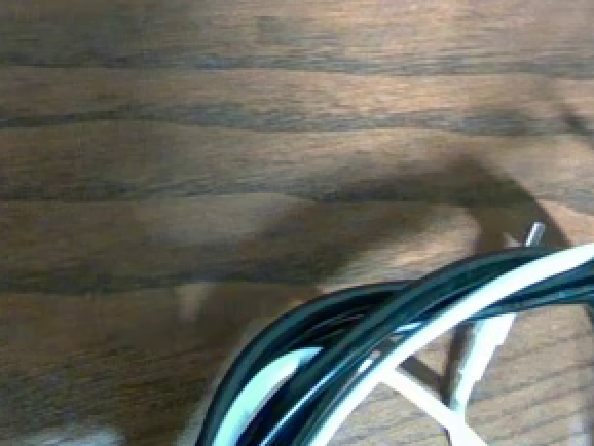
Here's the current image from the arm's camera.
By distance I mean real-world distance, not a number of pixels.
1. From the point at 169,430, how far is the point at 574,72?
roughly 10.6 cm
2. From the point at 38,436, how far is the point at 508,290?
roughly 7.8 cm
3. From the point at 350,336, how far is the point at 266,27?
roughly 5.3 cm
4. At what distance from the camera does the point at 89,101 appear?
Roughly 10.1 cm.
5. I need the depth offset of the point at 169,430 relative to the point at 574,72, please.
Approximately -3.5 cm.
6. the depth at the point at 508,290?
I'd say 11.0 cm.
